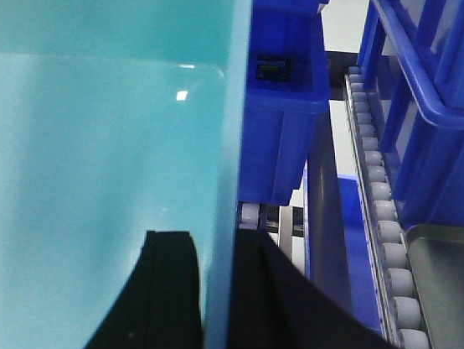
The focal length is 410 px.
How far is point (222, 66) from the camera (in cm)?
23.5
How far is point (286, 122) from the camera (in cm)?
45.8
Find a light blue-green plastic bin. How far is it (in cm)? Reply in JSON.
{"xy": [90, 75], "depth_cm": 22.9}
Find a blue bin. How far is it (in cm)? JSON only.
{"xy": [424, 134], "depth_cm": 46.4}
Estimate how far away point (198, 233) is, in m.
0.198
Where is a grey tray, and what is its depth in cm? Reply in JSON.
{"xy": [439, 247], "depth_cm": 46.6}
